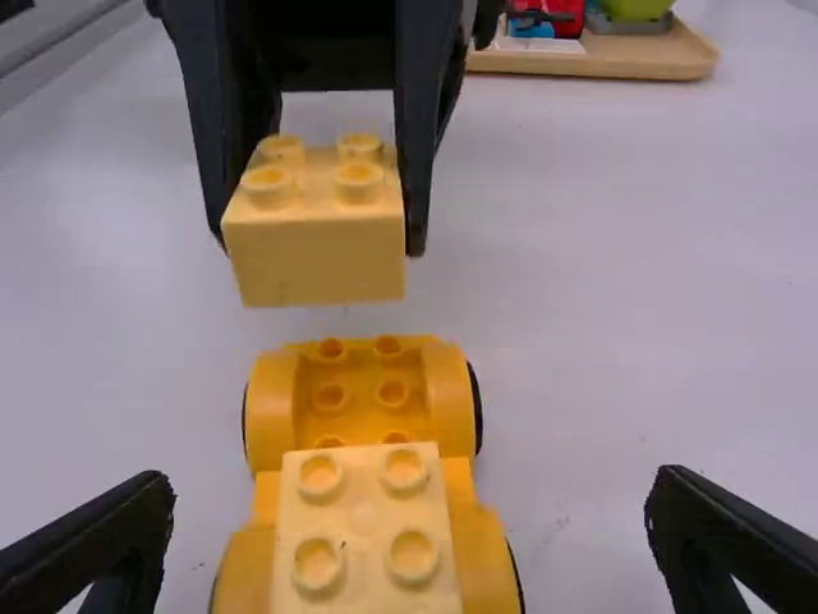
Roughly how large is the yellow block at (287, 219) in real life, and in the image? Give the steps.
True size ≈ 3.1 cm
Edge pixels: (221, 222), (404, 215)
Size in pixels = √((404 - 221)² + (222 - 215)²) = 183 px
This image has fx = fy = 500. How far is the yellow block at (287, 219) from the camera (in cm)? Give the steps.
Depth = focal length · true size / size in pixels = 500 · 3.1 / 183 = 8.5 cm
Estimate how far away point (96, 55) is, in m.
0.395
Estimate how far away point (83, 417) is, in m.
0.152
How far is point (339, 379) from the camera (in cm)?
13.6
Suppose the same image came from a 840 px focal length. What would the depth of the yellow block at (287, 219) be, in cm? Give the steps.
Depth = focal length · true size / size in pixels = 840 · 3.1 / 183 = 14.2 cm
